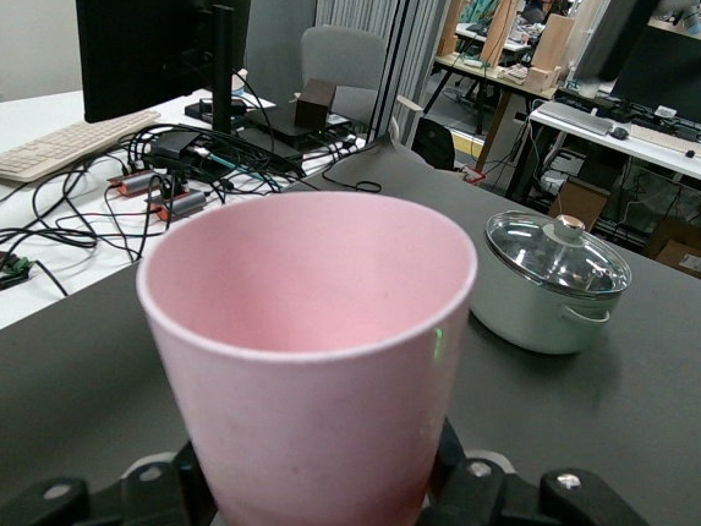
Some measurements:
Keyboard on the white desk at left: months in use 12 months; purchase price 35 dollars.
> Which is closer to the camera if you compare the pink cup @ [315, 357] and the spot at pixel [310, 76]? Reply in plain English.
The nearer one is the pink cup @ [315, 357].
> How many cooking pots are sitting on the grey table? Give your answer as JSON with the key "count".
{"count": 1}
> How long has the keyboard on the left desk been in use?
12 months
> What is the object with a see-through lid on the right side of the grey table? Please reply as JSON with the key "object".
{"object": "cooking pot"}
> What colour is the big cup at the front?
Light pink
